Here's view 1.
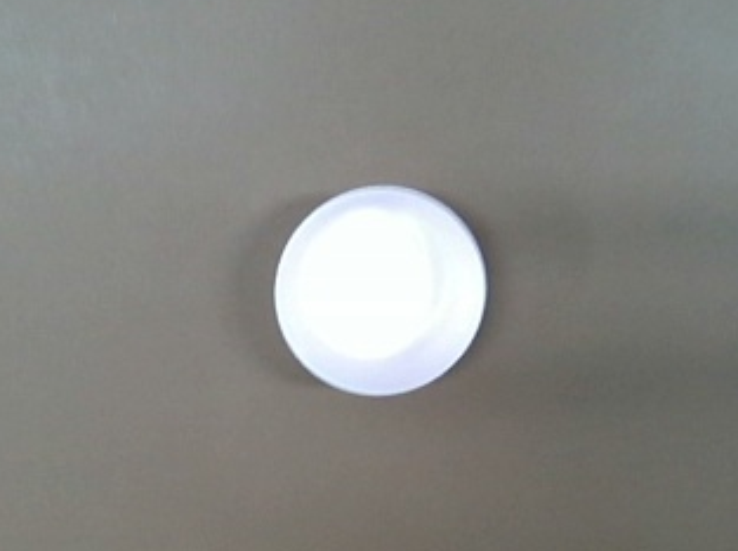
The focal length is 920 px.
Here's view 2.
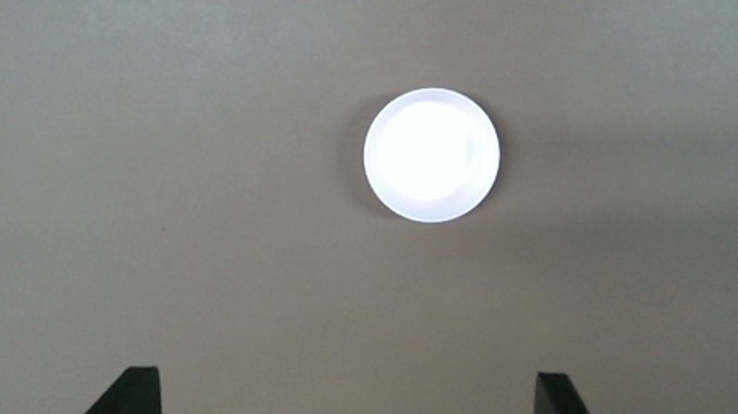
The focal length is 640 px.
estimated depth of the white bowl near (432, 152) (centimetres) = 60.0
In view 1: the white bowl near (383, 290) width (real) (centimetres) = 12.8
